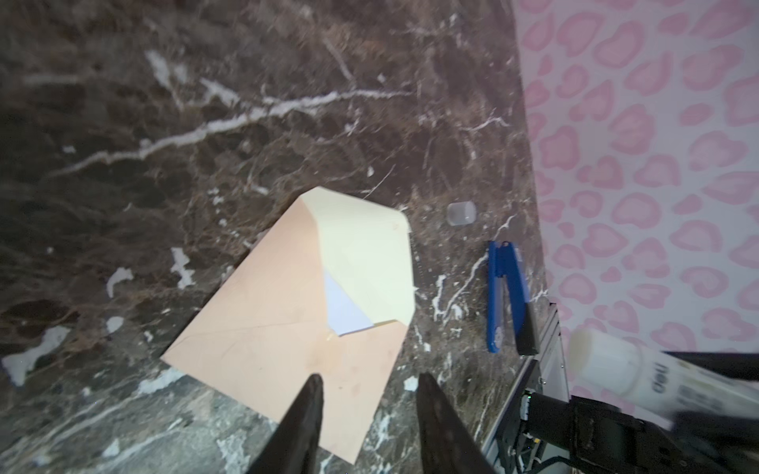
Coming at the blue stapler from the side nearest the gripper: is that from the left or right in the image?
left
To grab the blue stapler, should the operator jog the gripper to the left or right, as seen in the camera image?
right
